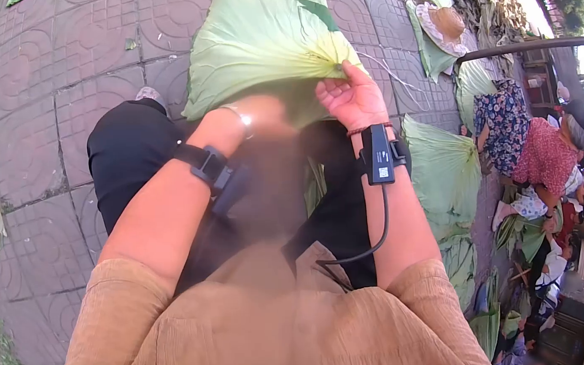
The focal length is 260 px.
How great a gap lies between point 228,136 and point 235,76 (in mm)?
168

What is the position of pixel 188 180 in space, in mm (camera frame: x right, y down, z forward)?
(-108, -3, 257)

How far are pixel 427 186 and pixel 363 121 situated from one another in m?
0.806

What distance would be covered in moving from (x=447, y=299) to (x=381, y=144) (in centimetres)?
19.6

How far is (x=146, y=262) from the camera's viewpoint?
8.69 inches

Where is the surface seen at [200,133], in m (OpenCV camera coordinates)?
(-0.102, -0.056, 0.276)

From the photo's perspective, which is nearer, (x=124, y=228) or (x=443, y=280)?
(x=124, y=228)

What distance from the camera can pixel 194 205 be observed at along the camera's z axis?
27.0 centimetres

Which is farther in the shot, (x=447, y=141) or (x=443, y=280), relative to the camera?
(x=447, y=141)

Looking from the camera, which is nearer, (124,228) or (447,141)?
(124,228)

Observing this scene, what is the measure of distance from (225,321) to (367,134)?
10.13 inches

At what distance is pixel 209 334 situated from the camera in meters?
0.181

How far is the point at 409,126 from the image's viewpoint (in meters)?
0.993

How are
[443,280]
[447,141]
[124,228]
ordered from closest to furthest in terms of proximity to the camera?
[124,228] → [443,280] → [447,141]

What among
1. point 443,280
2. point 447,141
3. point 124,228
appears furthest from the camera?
point 447,141

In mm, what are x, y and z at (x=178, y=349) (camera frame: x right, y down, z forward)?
(-82, 126, 152)

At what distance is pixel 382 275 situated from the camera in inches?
12.65

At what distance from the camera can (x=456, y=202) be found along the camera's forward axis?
3.425 ft

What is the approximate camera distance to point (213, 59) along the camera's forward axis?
1.364ft

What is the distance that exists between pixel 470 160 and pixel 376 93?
93.0cm

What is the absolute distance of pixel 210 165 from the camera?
268mm

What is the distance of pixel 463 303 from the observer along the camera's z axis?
1.400 metres

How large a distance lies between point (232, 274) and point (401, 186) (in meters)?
0.250
